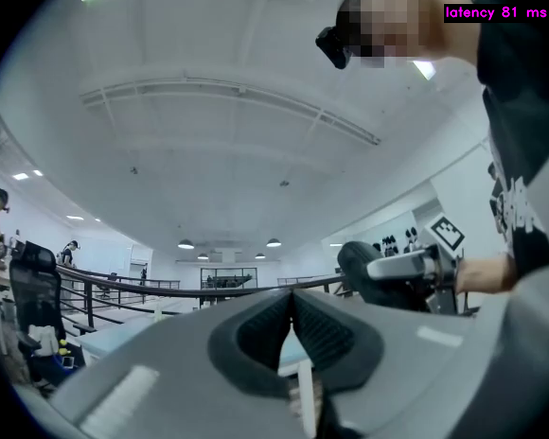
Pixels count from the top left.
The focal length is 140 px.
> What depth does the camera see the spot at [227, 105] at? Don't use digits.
Two hundred four centimetres
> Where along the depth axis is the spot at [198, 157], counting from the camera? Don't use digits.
Three hundred four centimetres
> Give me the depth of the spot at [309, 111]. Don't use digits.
Two hundred seven centimetres
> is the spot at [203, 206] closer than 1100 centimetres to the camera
Yes
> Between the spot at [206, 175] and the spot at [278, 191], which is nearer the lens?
The spot at [206, 175]
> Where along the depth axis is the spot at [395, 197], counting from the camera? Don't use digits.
Two hundred twenty-five centimetres
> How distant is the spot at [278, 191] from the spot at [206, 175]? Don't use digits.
Two hundred sixteen centimetres
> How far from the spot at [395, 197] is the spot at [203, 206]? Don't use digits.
Five hundred sixty-three centimetres
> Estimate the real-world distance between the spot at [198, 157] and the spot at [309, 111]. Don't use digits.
Two hundred sixty centimetres
